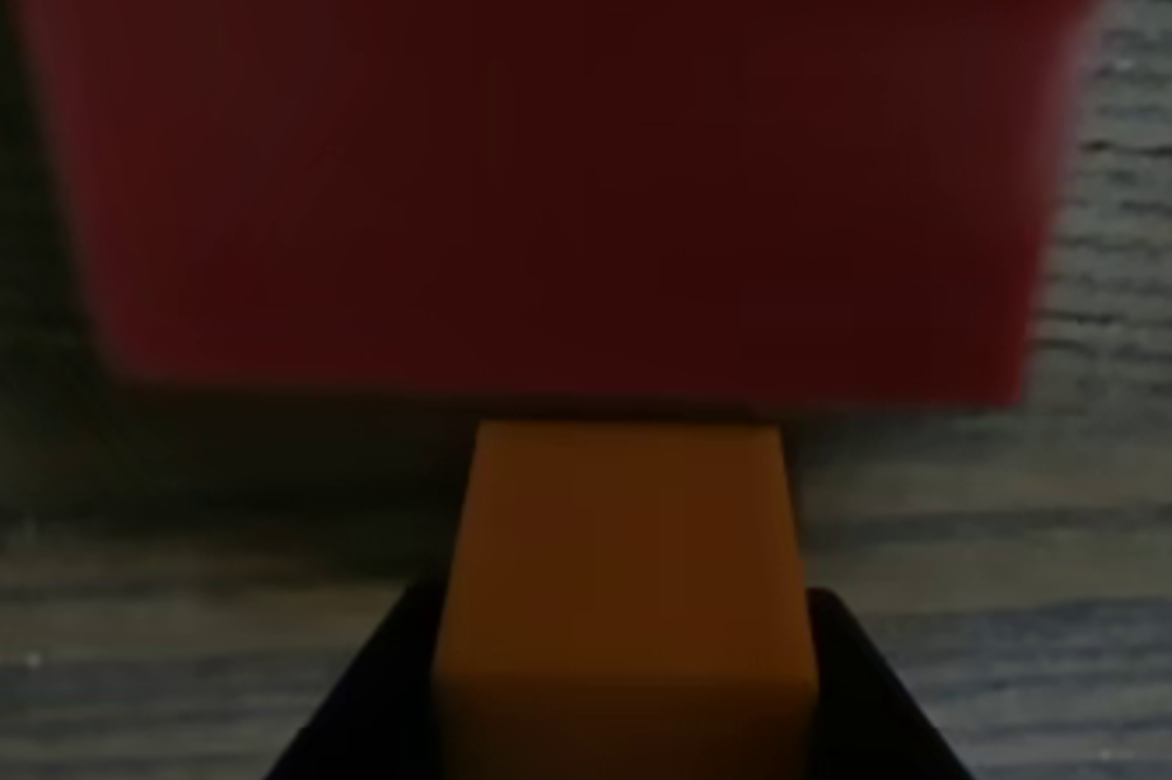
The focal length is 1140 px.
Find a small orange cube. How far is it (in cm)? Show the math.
Position in the image: (620, 627)
Edges: (439, 643), (813, 643)
Size in pixels = 813 - 439 = 374 px
True size ≈ 2.6 cm
Depth = focal length × true size / size in pixels = 1140 × 2.6 / 374 = 7.9 cm
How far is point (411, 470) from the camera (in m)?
0.100
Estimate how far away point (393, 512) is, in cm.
10.3
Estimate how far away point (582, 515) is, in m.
0.087
